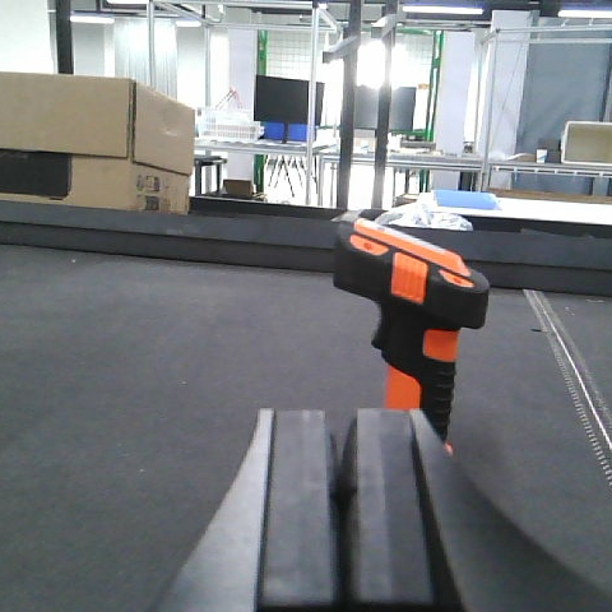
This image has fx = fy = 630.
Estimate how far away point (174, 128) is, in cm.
123.6
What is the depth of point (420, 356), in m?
0.381
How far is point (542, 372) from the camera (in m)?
0.650
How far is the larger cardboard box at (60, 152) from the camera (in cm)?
106.0
